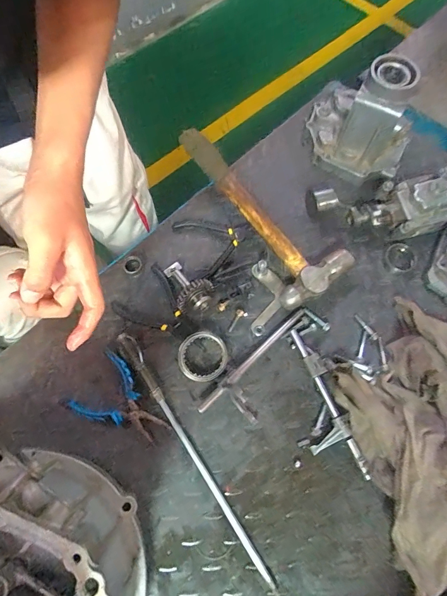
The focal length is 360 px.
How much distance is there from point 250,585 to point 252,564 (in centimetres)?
2.3

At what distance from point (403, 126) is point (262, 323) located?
412 mm

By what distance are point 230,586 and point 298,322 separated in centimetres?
36.0

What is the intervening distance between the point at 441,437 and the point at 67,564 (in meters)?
0.447

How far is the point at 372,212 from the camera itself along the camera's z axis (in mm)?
592

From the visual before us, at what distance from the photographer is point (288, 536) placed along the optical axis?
46.4 centimetres

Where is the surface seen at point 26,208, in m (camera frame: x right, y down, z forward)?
(-0.159, -0.073, 0.287)

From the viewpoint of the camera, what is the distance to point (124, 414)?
50.4 cm

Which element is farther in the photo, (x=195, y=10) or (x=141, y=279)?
(x=195, y=10)

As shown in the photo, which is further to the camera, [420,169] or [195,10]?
[195,10]

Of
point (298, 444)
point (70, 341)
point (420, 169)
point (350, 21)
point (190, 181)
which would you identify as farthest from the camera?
point (350, 21)

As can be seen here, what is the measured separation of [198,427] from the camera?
513 mm

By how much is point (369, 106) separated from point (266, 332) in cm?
39.0

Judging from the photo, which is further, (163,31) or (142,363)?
(163,31)

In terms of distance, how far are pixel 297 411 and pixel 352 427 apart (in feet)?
0.256

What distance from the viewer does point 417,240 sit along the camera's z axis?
0.617 m

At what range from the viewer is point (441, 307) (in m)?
0.576

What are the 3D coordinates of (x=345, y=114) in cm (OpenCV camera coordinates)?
(21.2, -31.9, 61.8)

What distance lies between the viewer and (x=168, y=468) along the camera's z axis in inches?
19.44

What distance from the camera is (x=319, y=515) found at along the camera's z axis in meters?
0.474

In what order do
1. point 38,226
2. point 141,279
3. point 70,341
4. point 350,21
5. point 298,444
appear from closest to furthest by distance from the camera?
1. point 38,226
2. point 70,341
3. point 298,444
4. point 141,279
5. point 350,21

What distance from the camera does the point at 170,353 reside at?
0.547 metres

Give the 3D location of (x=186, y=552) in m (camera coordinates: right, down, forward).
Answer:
(-0.048, 0.329, 0.460)
